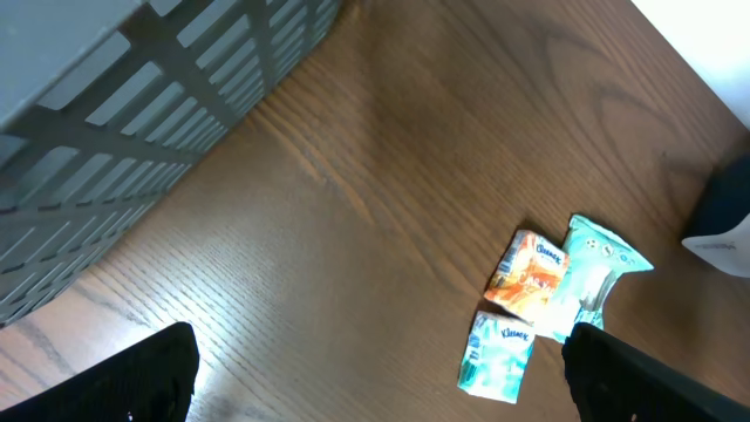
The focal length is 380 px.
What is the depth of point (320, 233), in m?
0.339
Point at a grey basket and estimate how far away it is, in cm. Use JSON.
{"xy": [115, 129], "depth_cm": 13.0}
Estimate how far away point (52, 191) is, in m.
0.129
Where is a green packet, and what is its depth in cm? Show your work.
Location: (500, 335)
Edges: (485, 397), (507, 318)
Span in pixels = sqrt((507 - 485)^2 + (397 - 318)^2) = 82 px
True span ≈ 7.3 cm
Depth = focal length * true span / span in pixels = 380 * 7.3 / 82 = 33.8 cm
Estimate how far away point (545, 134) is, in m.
0.377
